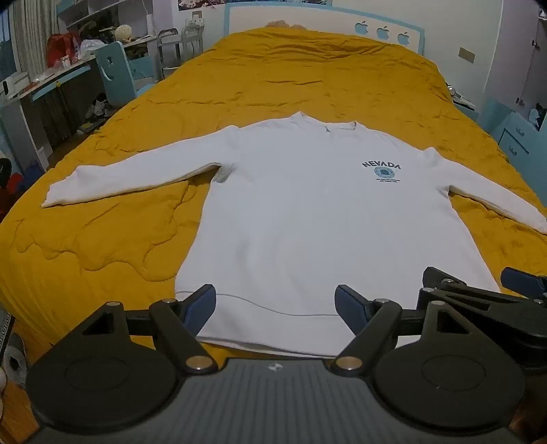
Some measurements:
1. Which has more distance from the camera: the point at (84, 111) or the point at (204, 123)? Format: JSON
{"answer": "point at (84, 111)"}
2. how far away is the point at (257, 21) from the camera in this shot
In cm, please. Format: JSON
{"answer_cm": 154.9}
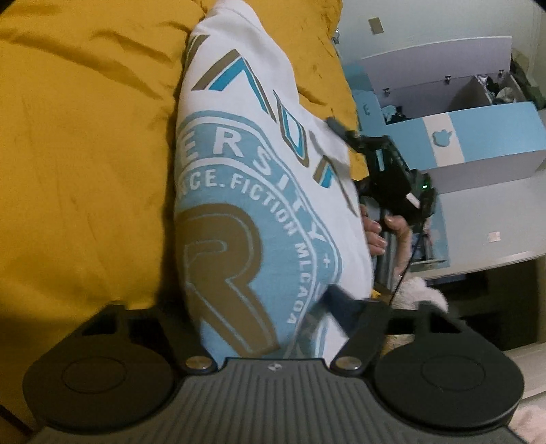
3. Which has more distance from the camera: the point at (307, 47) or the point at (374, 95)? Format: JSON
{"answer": "point at (374, 95)"}
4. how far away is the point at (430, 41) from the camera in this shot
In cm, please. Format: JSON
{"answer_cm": 149.4}
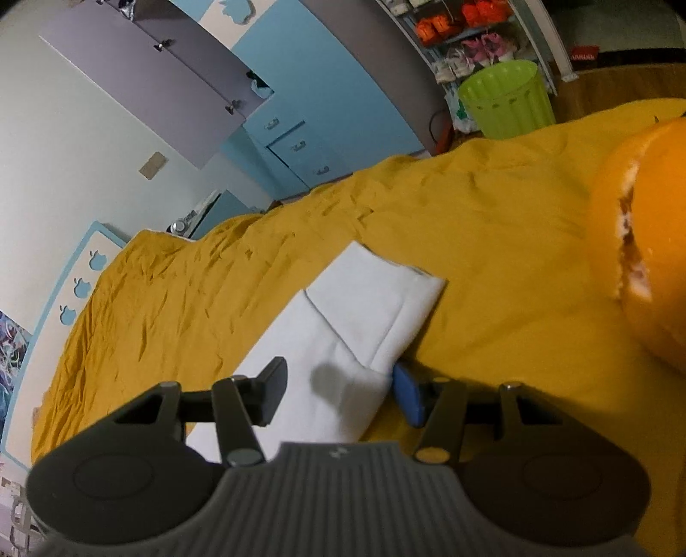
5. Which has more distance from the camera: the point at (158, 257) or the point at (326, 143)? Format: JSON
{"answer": "point at (326, 143)"}
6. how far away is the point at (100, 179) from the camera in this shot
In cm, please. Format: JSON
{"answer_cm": 135.8}
